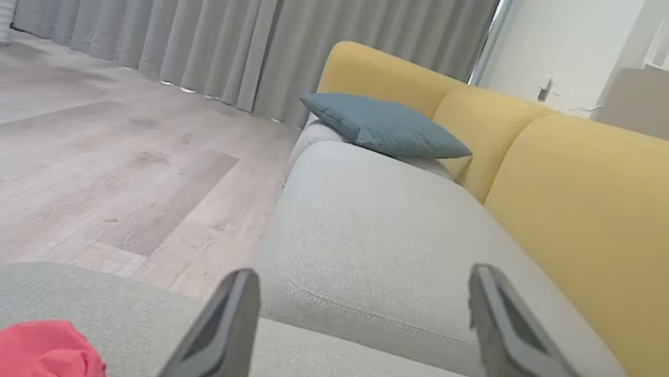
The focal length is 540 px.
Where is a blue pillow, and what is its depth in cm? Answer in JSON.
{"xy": [382, 126], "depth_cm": 174.2}
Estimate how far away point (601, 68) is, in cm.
189.9
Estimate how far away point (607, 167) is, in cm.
110.3
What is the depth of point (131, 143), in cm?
205.3
